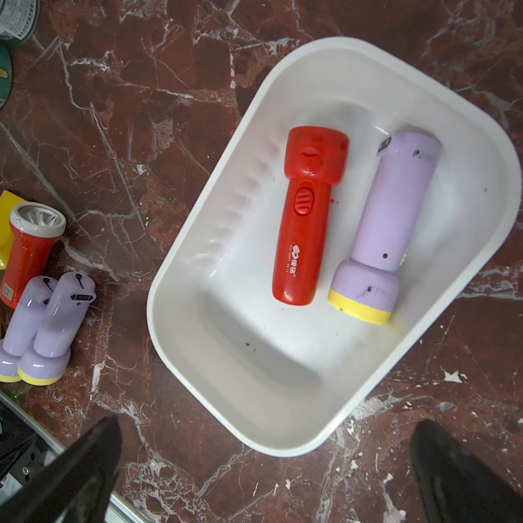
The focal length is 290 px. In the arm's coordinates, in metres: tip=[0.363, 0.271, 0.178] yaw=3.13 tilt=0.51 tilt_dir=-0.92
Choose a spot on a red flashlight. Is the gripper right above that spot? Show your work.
Red flashlight: at (317, 146)
Where the gripper would land: (327, 312)
Gap right in the picture ≈ -0.003 m
Gap up in the picture ≈ 0.117 m
Picture right, in the arm's axes = (cos(yaw), sin(yaw)) = (cos(3.13), sin(3.13)) = (-1.000, 0.012)
Picture up, in the arm's axes = (-sin(yaw), cos(yaw)) = (-0.012, -1.000)
Move = gap right * picture right + gap up * picture up = -0.003 * (-1.000, 0.012) + 0.117 * (-0.012, -1.000) = (0.002, -0.117) m
Goal = tip + move = (0.363, 0.271) + (0.002, -0.117) = (0.365, 0.154) m
Length of the move = sqrt(0.002^2 + (-0.117)^2) = 0.117 m
Lined up (within 0.02 m)? 0.117 >= 0.02, so no
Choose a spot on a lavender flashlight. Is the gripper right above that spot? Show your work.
Lavender flashlight: at (364, 284)
Where the gripper would land: (327, 312)
Gap right in the picture ≈ 0.029 m
Gap up in the picture ≈ 0.030 m
Picture right, in the arm's axes = (cos(yaw), sin(yaw)) = (cos(3.13), sin(3.13)) = (-1.000, 0.012)
Picture up, in the arm's axes = (-sin(yaw), cos(yaw)) = (-0.012, -1.000)
Move = gap right * picture right + gap up * picture up = 0.029 * (-1.000, 0.012) + 0.030 * (-0.012, -1.000) = (-0.029, -0.030) m
Goal = tip + move = (0.363, 0.271) + (-0.029, -0.030) = (0.334, 0.241) m
Length of the move = sqrt((-0.029)^2 + (-0.030)^2) = 0.042 m
Lined up (within 0.02 m)? 0.042 >= 0.02, so no
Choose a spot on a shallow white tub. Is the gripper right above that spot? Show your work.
Shallow white tub: at (280, 367)
Where the gripper would land: (327, 312)
Gap right in the picture ≈ -0.042 m
Gap up in the picture ≈ -0.051 m
Picture right, in the arm's axes = (cos(yaw), sin(yaw)) = (cos(3.13), sin(3.13)) = (-1.000, 0.012)
Picture up, in the arm's axes = (-sin(yaw), cos(yaw)) = (-0.012, -1.000)
Move = gap right * picture right + gap up * picture up = -0.042 * (-1.000, 0.012) + (-0.051) * (-0.012, -1.000) = (0.043, 0.050) m
Goal = tip + move = (0.363, 0.271) + (0.043, 0.050) = (0.406, 0.321) m
Length of the move = sqrt(0.043^2 + 0.050^2) = 0.066 m
Lined up (within 0.02 m)? 0.066 >= 0.02, so no
